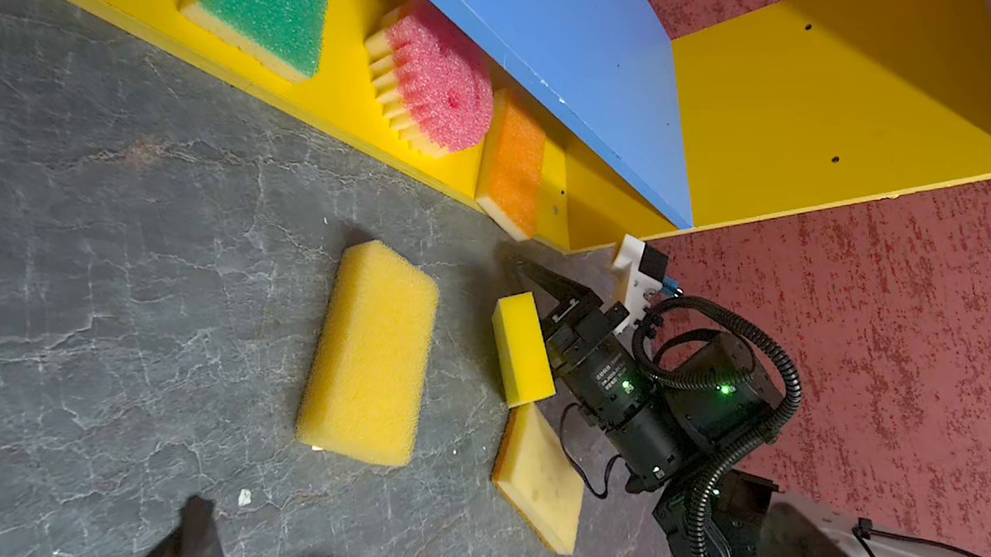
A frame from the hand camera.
<question>To stop the yellow sponge @ (368, 371) from being pushed sideways into the golden rectangular foam sponge @ (522, 350), which side of the yellow sponge @ (368, 371) should a stopper go on, left or right, as the camera sees it?</question>
<answer>right</answer>
<question>Were the yellow sponge @ (368, 371) moved across to the gripper's other side, would it appear right of the gripper in the image?</question>
<answer>yes</answer>
